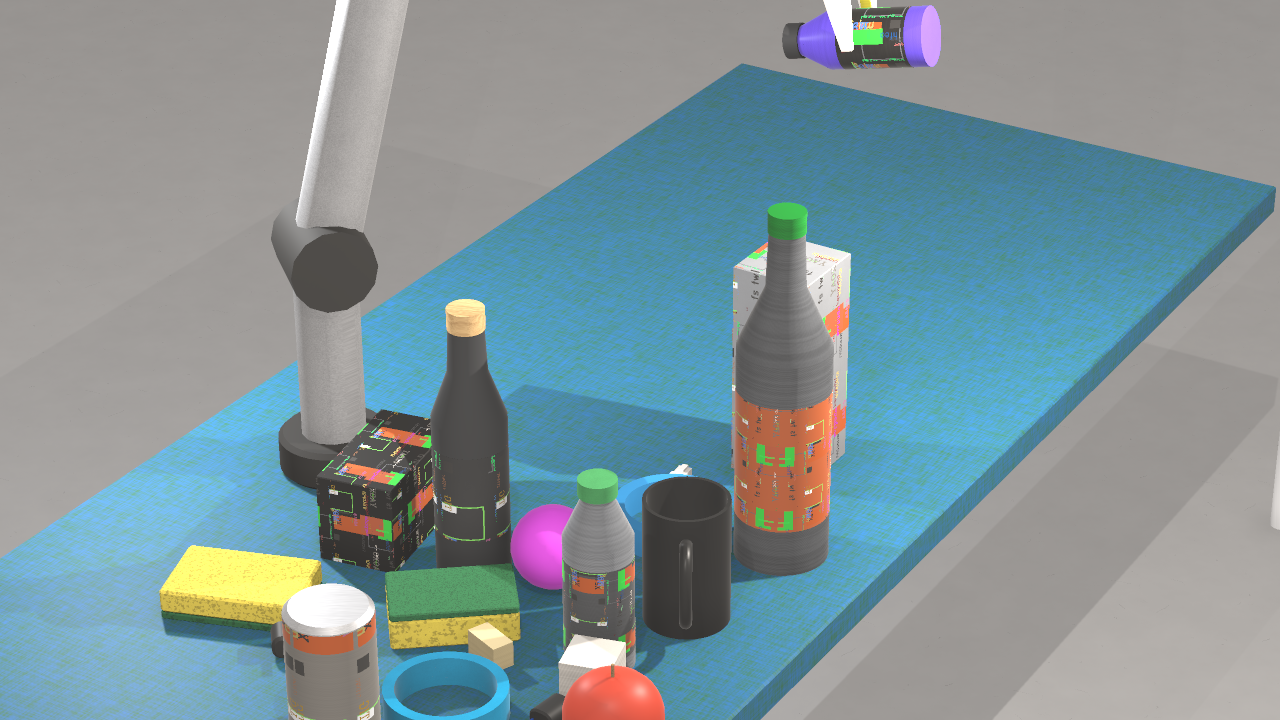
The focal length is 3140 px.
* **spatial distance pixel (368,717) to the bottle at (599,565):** 0.2 meters
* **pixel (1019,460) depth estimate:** 2.7 meters
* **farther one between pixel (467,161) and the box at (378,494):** Pixel (467,161)
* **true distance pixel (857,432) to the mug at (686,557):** 0.4 meters
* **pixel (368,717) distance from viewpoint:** 2.2 meters
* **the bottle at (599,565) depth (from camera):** 2.3 meters
